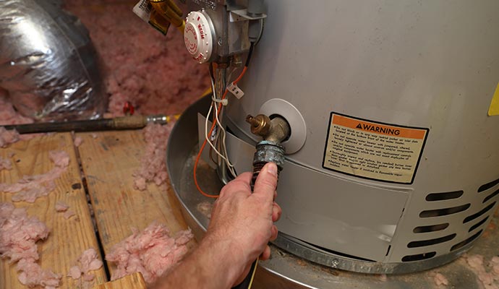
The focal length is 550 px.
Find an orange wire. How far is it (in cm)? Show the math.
Position in the image: (209, 133)
Edge pixels: (197, 189), (245, 66)
Size in the image = sqrt((245 - 197)**2 + (189 - 66)**2) = 132 px
Physical size ~ 16.5 cm
Distance = focal length * physical size / size in the image = 550 * 16.5 / 132 = 68.8 cm
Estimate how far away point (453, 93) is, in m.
0.570
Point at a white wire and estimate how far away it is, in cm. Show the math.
Position in the image: (219, 131)
Edge pixels: (210, 78), (233, 176)
Size in the image = sqrt((233 - 210)**2 + (176 - 78)**2) = 101 px
Physical size ~ 13.4 cm
Distance = focal length * physical size / size in the image = 550 * 13.4 / 101 = 73.0 cm
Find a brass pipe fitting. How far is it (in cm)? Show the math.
Position in the image: (269, 127)
Edge pixels: (246, 120), (289, 133)
Size in the image = sqrt((289 - 246)**2 + (133 - 120)**2) = 45 px
Physical size ~ 5.3 cm
Distance = focal length * physical size / size in the image = 550 * 5.3 / 45 = 64.8 cm
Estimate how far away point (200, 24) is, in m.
0.603
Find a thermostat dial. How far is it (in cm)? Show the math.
Position in the image: (198, 36)
Edge pixels: (194, 11), (202, 63)
Size in the image = sqrt((202 - 194)**2 + (63 - 11)**2) = 53 px
Physical size ~ 5.9 cm
Distance = focal length * physical size / size in the image = 550 * 5.9 / 53 = 61.2 cm
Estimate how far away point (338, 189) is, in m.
0.643
